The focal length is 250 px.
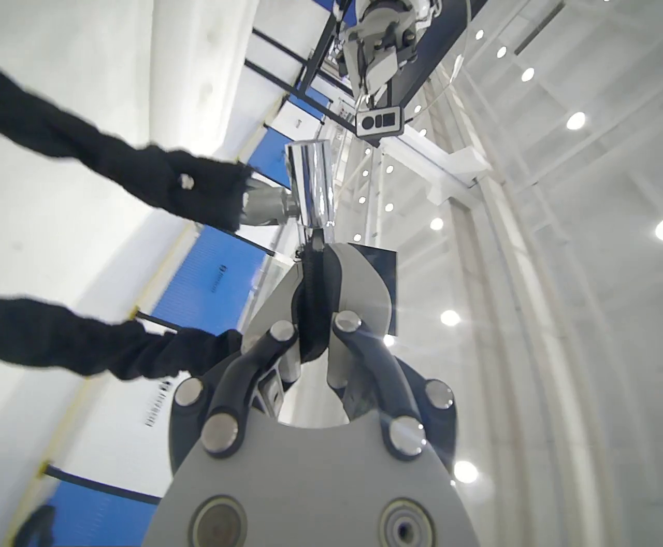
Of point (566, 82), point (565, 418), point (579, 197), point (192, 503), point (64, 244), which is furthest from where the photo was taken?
point (566, 82)

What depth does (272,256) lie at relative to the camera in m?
3.292

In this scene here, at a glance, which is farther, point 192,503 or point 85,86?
point 85,86

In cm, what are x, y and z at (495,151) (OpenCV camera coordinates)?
(288.9, -200.4, 429.6)

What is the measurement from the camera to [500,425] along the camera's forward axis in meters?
3.044

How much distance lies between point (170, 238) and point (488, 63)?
6324 mm

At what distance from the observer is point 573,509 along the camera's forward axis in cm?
196.9

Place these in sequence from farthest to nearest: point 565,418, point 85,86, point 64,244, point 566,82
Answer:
point 566,82
point 565,418
point 64,244
point 85,86

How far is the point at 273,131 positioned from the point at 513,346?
4.776 m

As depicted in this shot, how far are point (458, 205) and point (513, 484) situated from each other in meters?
4.190

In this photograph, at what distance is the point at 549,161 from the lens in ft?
11.171

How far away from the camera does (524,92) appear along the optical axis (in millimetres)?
3905

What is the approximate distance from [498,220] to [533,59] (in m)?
2.829

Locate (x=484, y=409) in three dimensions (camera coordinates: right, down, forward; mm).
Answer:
(1981, 1861, 3156)

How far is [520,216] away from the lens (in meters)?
3.673

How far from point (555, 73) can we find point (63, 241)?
5572mm

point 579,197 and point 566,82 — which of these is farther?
point 566,82

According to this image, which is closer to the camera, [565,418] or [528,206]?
[565,418]

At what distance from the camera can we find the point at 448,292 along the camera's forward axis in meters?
4.288

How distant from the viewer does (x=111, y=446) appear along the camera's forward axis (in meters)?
1.879

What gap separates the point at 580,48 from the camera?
9.827ft

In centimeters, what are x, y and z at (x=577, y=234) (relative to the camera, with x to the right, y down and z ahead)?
(292.3, -37.0, 283.9)

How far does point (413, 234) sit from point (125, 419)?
478.7 centimetres
